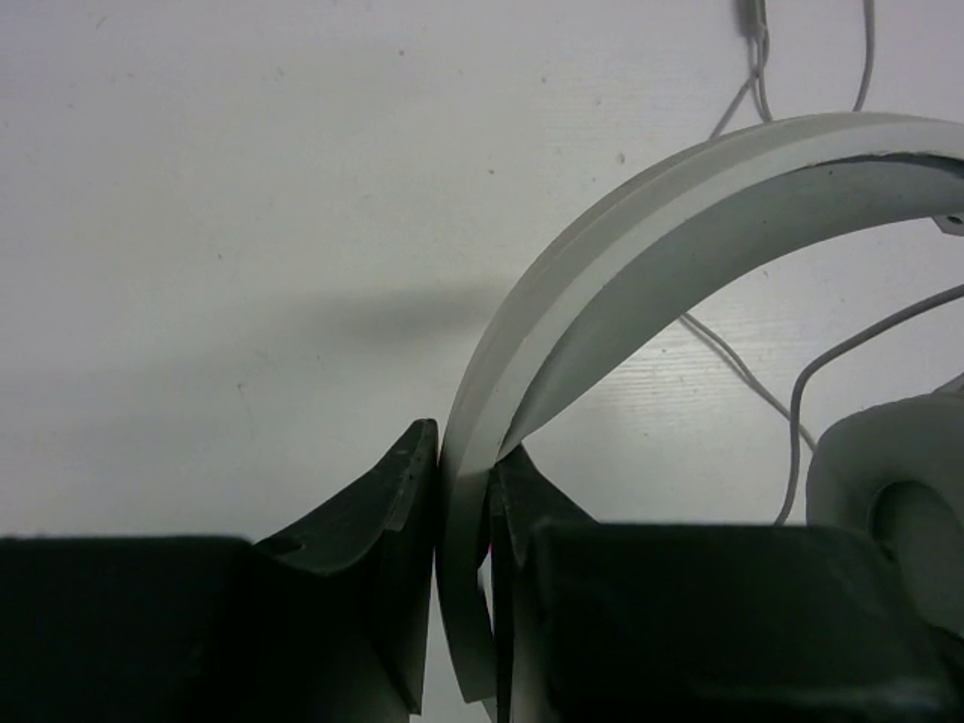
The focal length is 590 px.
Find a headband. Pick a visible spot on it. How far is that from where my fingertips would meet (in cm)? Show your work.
Where the fingertips would meet: pixel (462, 434), depth ≈ 14.9 cm
Headband: pixel (678, 196), depth ≈ 10.3 cm
Forward = object depth - fingertip depth = 10.3 - 14.9 = -4.6 cm
Right of the fingertips ≈ 4.0 cm
Down from the fingertips ≈ -4.7 cm
Distance = √(forward² + right² + down²) = √((-4.6)² + 4.0² + (-4.7)²) = 7.7 cm
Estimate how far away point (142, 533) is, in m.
0.41
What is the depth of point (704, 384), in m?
0.44
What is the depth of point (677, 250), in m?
0.12
